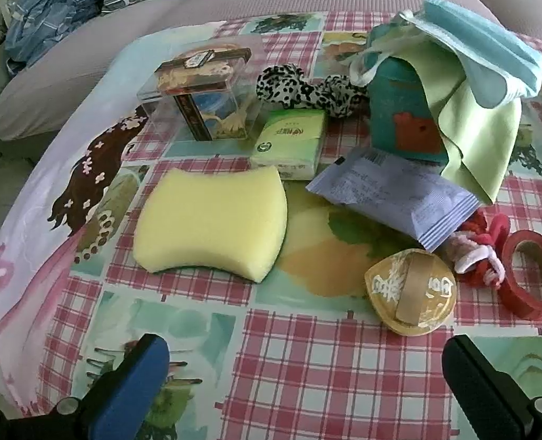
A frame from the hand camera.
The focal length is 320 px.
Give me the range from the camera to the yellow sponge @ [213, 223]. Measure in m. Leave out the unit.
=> 0.19
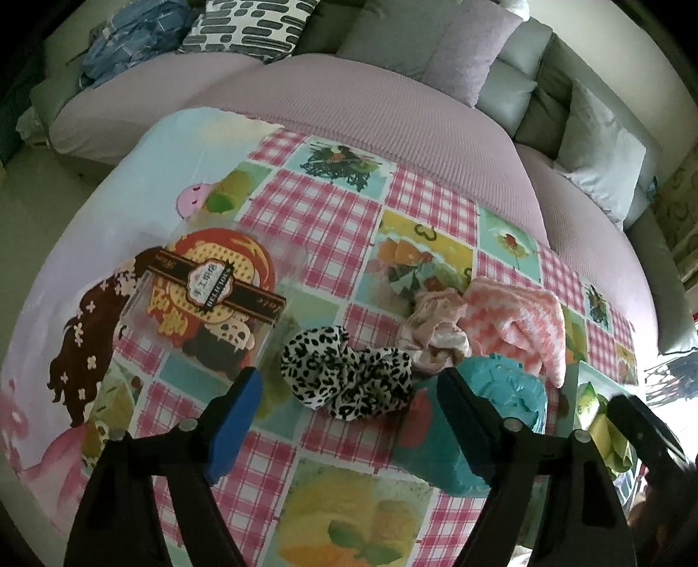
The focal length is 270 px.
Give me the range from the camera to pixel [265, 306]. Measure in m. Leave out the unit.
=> 0.14
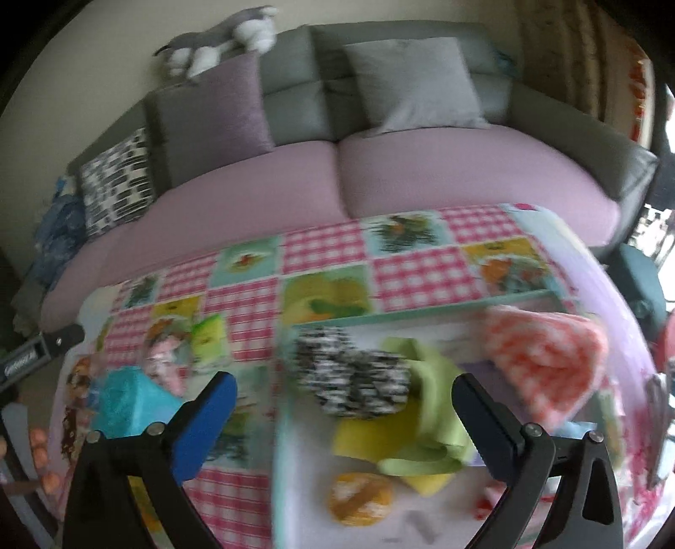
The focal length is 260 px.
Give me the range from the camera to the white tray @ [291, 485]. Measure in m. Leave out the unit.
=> 0.18
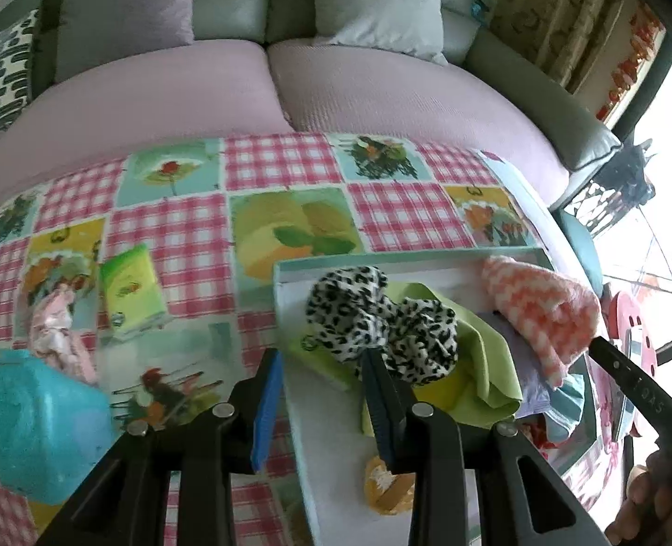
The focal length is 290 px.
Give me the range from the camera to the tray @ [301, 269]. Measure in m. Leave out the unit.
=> 0.21
